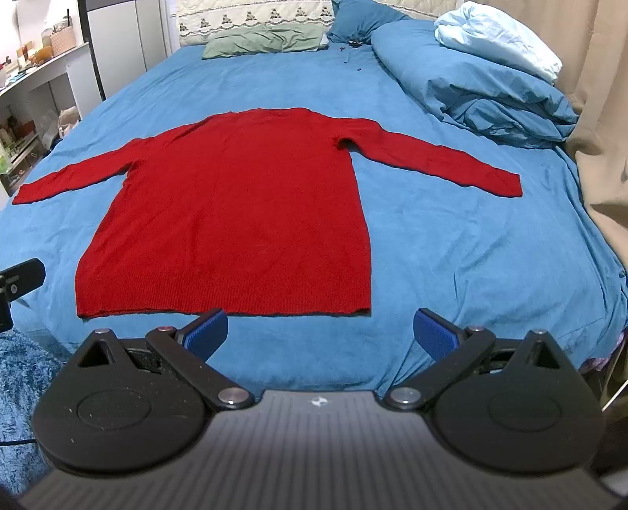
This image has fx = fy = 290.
pixel <533, 346>/pixel <294, 466> closer to camera:
pixel <294, 466>
depth at pixel <95, 95>:
891 mm
pixel <247, 336> ↔ pixel <533, 346> distance:
212 mm
depth reading for pixel <89, 385>:
49 mm
